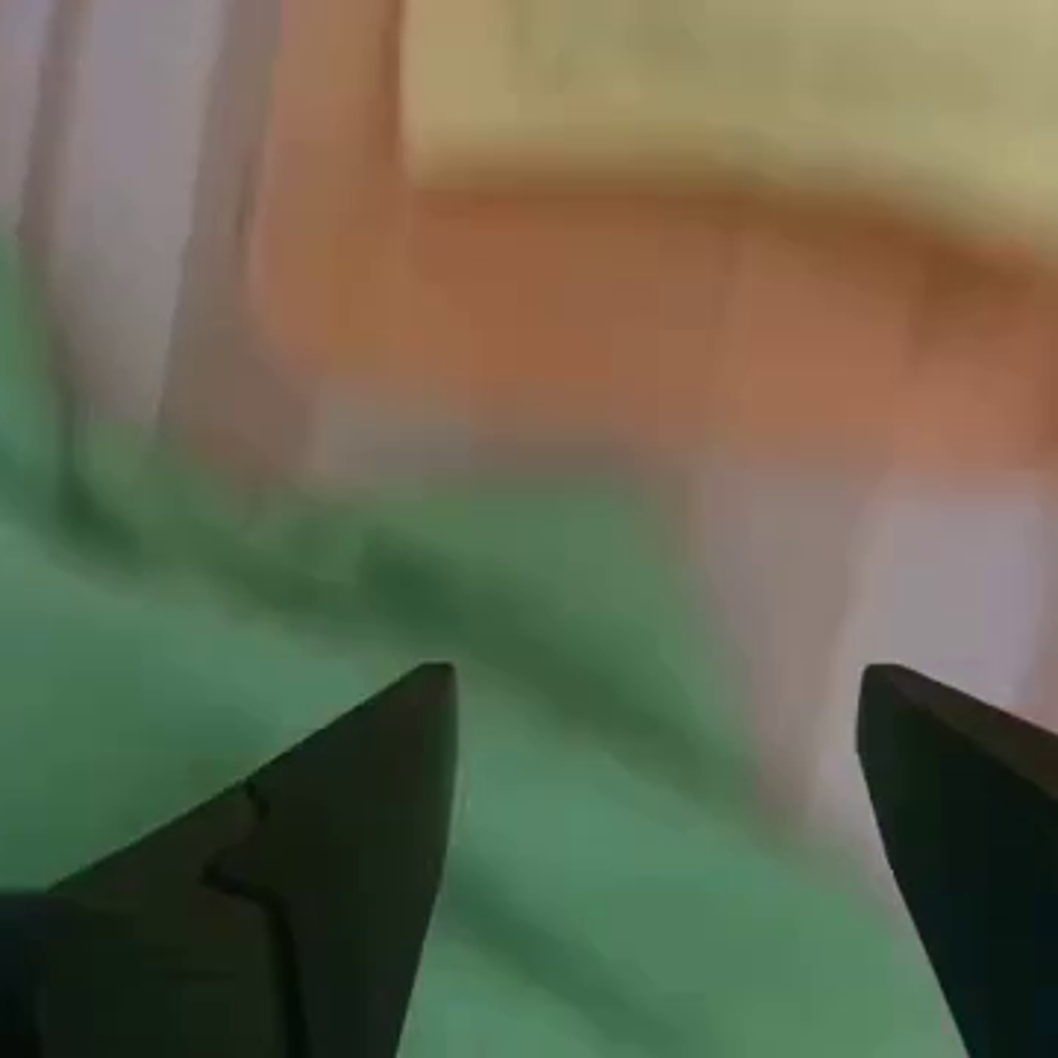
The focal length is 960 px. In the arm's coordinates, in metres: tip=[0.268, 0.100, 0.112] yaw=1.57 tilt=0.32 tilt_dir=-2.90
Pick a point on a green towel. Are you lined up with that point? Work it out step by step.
Green towel: pixel (136, 621)
Spot straight below the gripper: (652, 583)
Offset right in the image ≈ -0.121 m
Offset up in the image ≈ -0.008 m
Image right, in the arm's axes = (cos(yaw), sin(yaw)) = (cos(1.57), sin(1.57)) = (0.001, 1.000)
Image up, in the arm's axes = (-sin(yaw), cos(yaw)) = (-1.000, 0.001)
Move = offset right · image right + offset up · image up = -0.121 · (0.001, 1.000) + (-0.008) · (-1.000, 0.001) = (0.008, -0.121) m
Target = tip + move = (0.268, 0.100) + (0.008, -0.121) = (0.276, -0.021) m
Distance to move = √(0.008² + (-0.121)²) = 0.121 m
Lined up (within 0.02 m)? 0.121 ≥ 0.02, so no
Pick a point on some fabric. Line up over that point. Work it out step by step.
Fabric: pixel (686, 324)
Spot straight below the gripper: (652, 583)
Offset right in the image ≈ 0.008 m
Offset up in the image ≈ 0.062 m
Image right, in the arm's axes = (cos(yaw), sin(yaw)) = (cos(1.57), sin(1.57)) = (0.001, 1.000)
Image up, in the arm's axes = (-sin(yaw), cos(yaw)) = (-1.000, 0.001)
Move = offset right · image right + offset up · image up = 0.008 · (0.001, 1.000) + 0.062 · (-1.000, 0.001) = (-0.062, 0.008) m
Target = tip + move = (0.268, 0.100) + (-0.062, 0.008) = (0.206, 0.108) m
Distance to move = √((-0.062)² + 0.008²) = 0.063 m
Lined up to begin with (within 0.02 m)? 0.063 ≥ 0.02, so no
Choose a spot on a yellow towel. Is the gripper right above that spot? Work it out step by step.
Yellow towel: pixel (1030, 119)
Spot straight below the gripper: (652, 583)
Offset right in the image ≈ 0.068 m
Offset up in the image ≈ 0.091 m
Image right, in the arm's axes = (cos(yaw), sin(yaw)) = (cos(1.57), sin(1.57)) = (0.001, 1.000)
Image up, in the arm's axes = (-sin(yaw), cos(yaw)) = (-1.000, 0.001)
Move = offset right · image right + offset up · image up = 0.068 · (0.001, 1.000) + 0.091 · (-1.000, 0.001) = (-0.091, 0.068) m
Target = tip + move = (0.268, 0.100) + (-0.091, 0.068) = (0.177, 0.168) m
Distance to move = √((-0.091)² + 0.068²) = 0.114 m
Lined up (within 0.02 m)? 0.114 ≥ 0.02, so no
